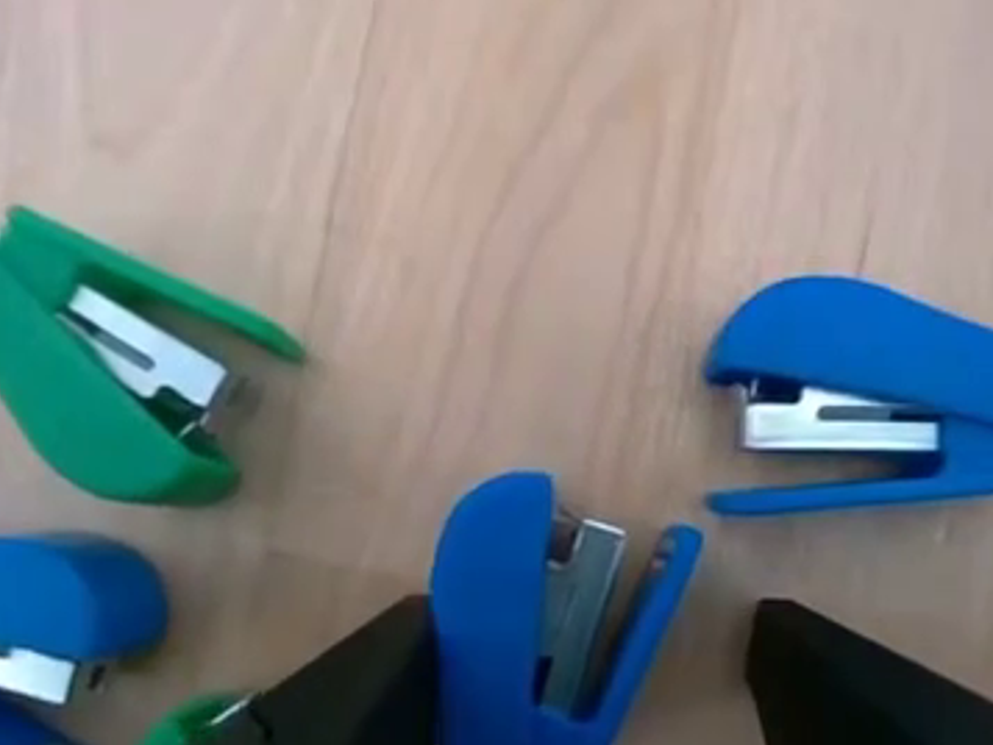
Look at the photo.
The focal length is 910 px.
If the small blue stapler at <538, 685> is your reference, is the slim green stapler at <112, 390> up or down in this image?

Up

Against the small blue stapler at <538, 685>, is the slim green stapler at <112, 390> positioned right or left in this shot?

Left

